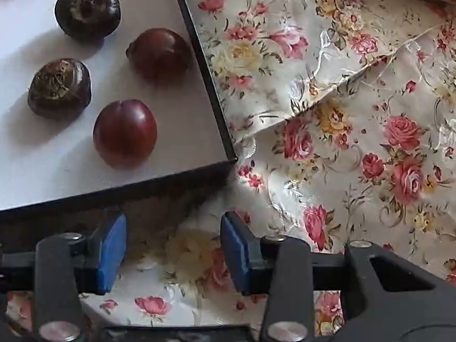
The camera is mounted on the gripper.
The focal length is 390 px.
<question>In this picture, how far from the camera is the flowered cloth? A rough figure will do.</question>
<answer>235mm</answer>
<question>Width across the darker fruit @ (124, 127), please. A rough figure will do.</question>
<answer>36mm</answer>
